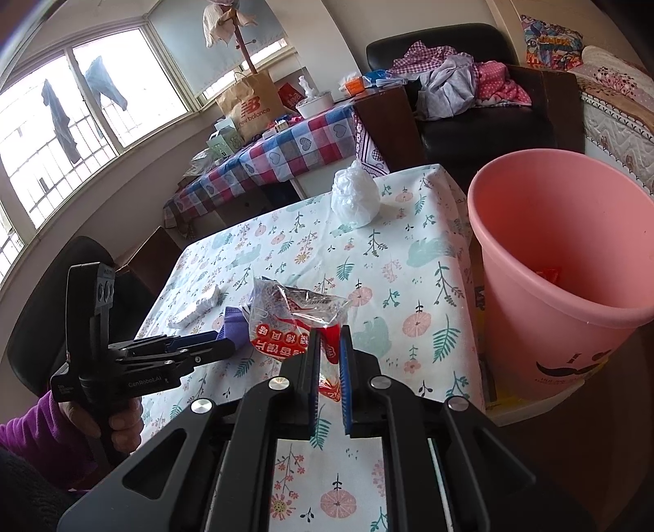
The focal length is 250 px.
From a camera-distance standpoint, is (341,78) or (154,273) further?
(341,78)

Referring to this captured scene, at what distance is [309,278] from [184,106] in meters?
2.178

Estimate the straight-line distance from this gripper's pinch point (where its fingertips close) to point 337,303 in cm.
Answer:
2.2

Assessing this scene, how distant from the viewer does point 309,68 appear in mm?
1125

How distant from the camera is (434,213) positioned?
0.773 ft

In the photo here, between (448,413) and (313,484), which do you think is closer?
(448,413)

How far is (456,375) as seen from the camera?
0.416 feet

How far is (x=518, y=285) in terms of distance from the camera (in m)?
0.128

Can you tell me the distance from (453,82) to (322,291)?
980 millimetres

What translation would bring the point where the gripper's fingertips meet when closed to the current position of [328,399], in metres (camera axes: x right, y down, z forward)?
(-0.001, 0.055, 0.033)

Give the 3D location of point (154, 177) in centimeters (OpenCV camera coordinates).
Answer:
(-113.1, -60.3, 127.6)

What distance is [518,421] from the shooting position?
33.5 cm

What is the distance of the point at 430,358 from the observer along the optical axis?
5.85 inches

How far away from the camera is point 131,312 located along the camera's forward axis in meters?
0.785

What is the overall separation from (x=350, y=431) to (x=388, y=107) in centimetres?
90.8

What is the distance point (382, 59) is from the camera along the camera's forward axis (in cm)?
93.3

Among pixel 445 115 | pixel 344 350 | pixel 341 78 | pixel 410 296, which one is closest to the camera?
pixel 344 350

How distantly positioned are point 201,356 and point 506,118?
108.4 centimetres

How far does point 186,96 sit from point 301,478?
2364 millimetres

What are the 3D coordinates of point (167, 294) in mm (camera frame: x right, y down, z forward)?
(-312, 48, 418)

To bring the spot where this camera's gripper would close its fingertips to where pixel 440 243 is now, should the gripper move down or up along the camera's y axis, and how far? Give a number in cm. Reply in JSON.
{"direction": "up", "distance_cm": 6.0}

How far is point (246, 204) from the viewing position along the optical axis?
1.522 m

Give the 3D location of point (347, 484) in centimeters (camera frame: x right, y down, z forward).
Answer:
(1.2, 12.9, 11.1)

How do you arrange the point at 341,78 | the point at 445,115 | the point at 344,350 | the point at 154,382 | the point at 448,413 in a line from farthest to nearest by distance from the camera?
1. the point at 341,78
2. the point at 445,115
3. the point at 154,382
4. the point at 344,350
5. the point at 448,413

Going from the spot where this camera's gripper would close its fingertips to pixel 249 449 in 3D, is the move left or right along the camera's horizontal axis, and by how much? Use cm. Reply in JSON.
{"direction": "left", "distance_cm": 2.1}

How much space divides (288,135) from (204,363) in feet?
3.117

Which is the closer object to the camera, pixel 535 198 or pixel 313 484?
pixel 313 484
